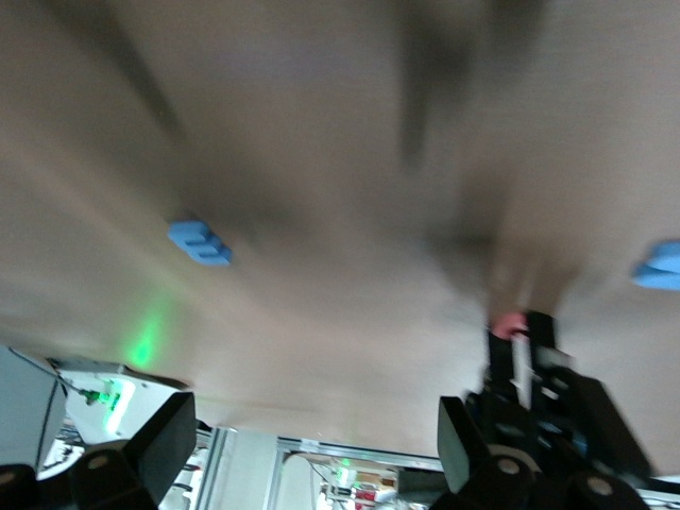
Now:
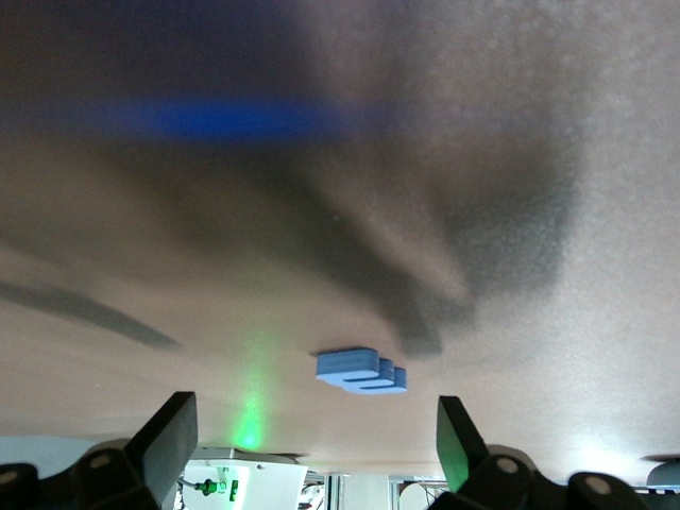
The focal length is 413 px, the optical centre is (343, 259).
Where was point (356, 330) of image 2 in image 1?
[190, 201]
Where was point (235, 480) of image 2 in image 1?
[118, 393]
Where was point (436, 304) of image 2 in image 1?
[227, 185]
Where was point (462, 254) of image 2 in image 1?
[226, 149]
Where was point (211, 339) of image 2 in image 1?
[104, 193]
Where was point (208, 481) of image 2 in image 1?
[93, 392]
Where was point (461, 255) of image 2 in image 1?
[225, 149]
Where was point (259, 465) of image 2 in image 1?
[144, 384]
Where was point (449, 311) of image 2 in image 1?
[236, 193]
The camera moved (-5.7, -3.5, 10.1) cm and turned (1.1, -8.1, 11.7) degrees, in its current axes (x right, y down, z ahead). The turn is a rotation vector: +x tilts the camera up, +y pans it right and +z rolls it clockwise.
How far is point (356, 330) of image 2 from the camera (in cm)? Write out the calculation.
Match in image 1: (190, 201)
Lens distortion: small
Corrected for the turn = (190, 201) rotated by (-1.1, 8.1, -11.7) degrees = (246, 236)
Disparity in x = 246 − 356 = -110 px
Pixels from centre = 246 − 343 = -97 px
Depth = (focal length × move right − pixels from centre × move ahead) ÷ disparity = (413 × (-5.7) − (-97) × 10.1) ÷ (-110) = (-2354.1 − (-979.7)) ÷ (-110) = -1374.4 ÷ (-110) = 12.5 cm
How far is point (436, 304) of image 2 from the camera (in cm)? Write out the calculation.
Match in image 1: (227, 185)
Lens distortion: small
Corrected for the turn = (227, 185) rotated by (-1.1, 8.1, -11.7) degrees = (277, 214)
Disparity in x = 277 − 436 = -159 px
Pixels from centre = 277 − 343 = -66 px
Depth = (focal length × move right − pixels from centre × move ahead) ÷ disparity = (413 × (-5.7) − (-66) × 10.1) ÷ (-159) = (-2354.1 − (-666.6)) ÷ (-159) = -1687.5 ÷ (-159) = 10.6 cm
